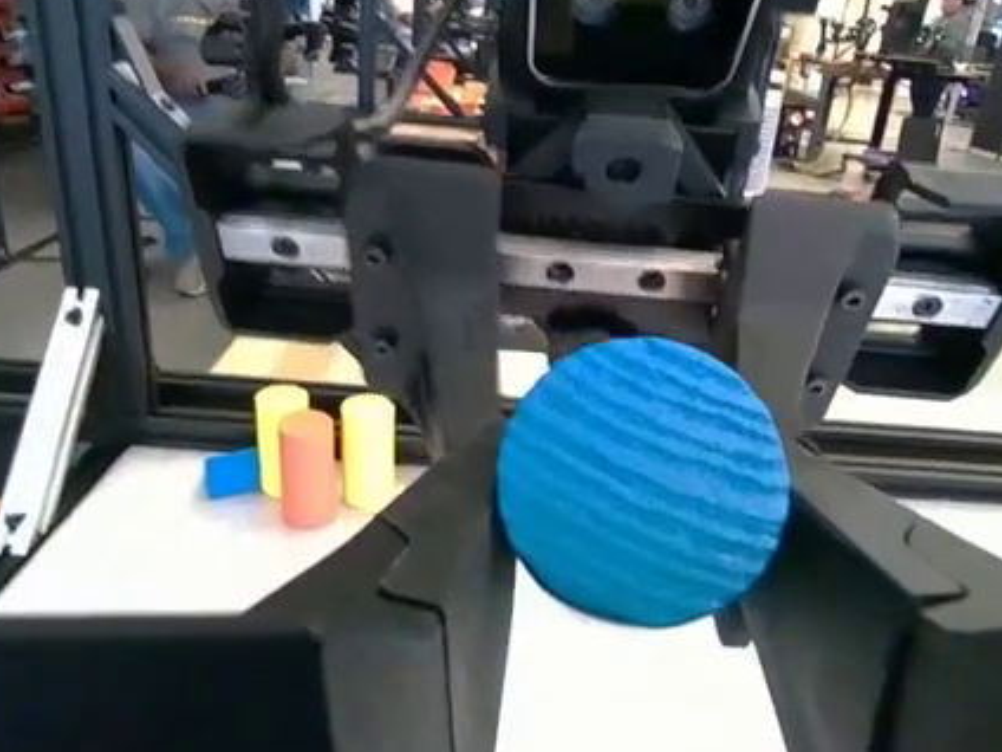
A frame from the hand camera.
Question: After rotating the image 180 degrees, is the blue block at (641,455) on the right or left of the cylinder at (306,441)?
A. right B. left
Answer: B

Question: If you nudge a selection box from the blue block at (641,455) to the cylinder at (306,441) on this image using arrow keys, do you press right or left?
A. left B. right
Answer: A

